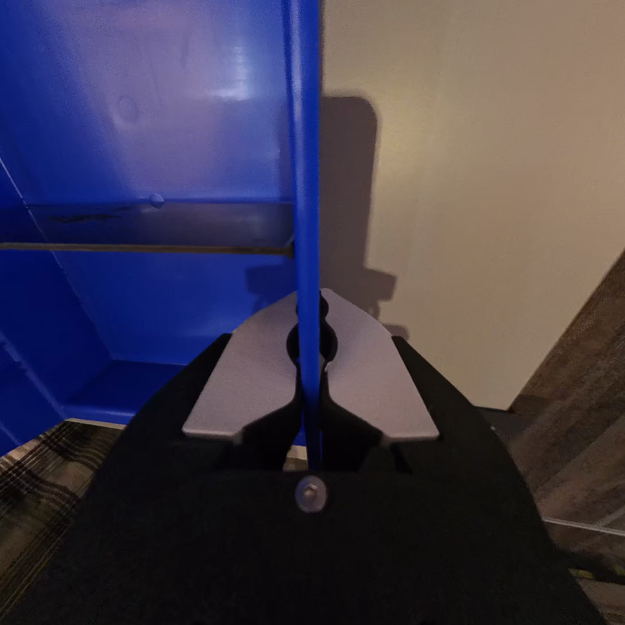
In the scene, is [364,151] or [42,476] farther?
[42,476]

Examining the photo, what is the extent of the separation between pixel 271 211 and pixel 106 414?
7.40 inches

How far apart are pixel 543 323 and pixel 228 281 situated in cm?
20.5

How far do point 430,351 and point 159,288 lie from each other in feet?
0.650

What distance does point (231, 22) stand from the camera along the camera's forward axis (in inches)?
4.34

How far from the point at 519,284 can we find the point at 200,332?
21.5 centimetres

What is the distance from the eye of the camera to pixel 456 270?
157 millimetres

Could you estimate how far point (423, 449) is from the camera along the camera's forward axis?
6.1 cm

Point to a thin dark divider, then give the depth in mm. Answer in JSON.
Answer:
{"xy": [135, 248], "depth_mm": 112}

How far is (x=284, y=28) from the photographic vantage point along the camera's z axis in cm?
4.8

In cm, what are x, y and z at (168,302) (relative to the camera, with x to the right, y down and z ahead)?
(-10.4, -0.7, 18.9)

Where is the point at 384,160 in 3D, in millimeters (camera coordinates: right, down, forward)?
(36, -77, 132)

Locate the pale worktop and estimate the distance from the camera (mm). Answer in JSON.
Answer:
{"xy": [490, 169], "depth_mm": 128}

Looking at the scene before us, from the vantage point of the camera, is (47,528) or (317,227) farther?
(47,528)

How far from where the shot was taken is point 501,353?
0.599ft

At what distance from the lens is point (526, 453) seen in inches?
52.85

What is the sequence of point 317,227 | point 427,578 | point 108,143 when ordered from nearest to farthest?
point 427,578, point 317,227, point 108,143

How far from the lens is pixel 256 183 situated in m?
0.139

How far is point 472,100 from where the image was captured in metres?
0.116
